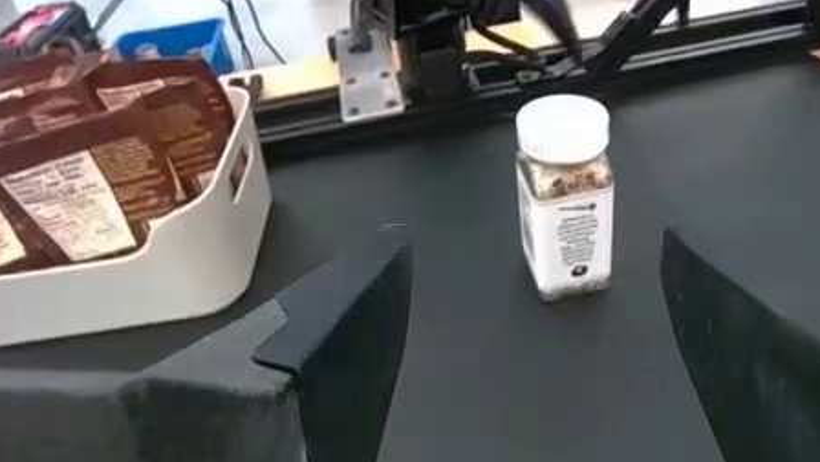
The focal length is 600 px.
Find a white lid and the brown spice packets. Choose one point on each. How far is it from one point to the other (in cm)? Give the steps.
White lid: pixel (562, 129), depth ≈ 28.8 cm
Brown spice packets: pixel (52, 178), depth ≈ 29.7 cm
Difference in the image plane ≈ 25.8 cm
Depth difference = 29.7 − 28.8 = 0.9 cm
Straight-line distance = √(difference in the image plane² + depth difference²) = √(25.8² + 0.9²) = 25.8 cm
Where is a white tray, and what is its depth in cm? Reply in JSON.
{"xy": [169, 252], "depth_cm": 31.0}
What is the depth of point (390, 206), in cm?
41.2
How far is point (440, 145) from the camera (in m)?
0.465
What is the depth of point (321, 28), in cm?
291.1
